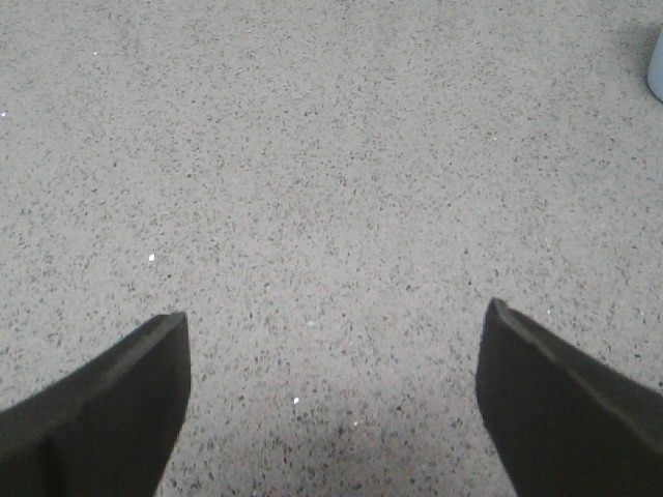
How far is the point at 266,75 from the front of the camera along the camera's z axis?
0.367 m

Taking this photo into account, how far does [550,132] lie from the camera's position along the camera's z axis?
33.7 cm

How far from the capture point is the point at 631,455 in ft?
0.222

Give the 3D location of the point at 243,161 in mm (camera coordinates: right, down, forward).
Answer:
(-56, -41, 324)

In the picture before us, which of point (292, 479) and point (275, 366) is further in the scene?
point (275, 366)

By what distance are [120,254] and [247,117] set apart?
0.122m

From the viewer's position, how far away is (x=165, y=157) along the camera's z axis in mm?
326

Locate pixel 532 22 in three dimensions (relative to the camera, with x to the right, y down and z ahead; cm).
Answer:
(15.6, -15.8, 39.8)

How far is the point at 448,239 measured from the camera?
293 mm

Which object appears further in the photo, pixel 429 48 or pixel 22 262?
pixel 429 48

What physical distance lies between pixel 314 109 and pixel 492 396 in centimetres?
27.2

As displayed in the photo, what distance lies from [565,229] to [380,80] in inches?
6.34

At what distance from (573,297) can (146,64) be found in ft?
1.057

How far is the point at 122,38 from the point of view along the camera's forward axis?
38.8 centimetres

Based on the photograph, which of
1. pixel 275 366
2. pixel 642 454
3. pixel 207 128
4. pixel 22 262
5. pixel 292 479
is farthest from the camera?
pixel 207 128

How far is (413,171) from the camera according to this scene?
0.320 metres

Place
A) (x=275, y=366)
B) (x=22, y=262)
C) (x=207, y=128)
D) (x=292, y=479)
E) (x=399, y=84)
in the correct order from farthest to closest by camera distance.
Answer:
(x=399, y=84) > (x=207, y=128) > (x=22, y=262) > (x=275, y=366) > (x=292, y=479)

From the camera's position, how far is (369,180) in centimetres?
31.6

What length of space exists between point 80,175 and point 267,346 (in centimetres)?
16.6

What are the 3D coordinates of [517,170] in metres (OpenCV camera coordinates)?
(0.116, -0.035, 0.320)

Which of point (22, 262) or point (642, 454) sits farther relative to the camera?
point (22, 262)

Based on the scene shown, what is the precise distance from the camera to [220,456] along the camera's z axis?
23.1 centimetres

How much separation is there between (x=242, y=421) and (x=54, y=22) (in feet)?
1.131
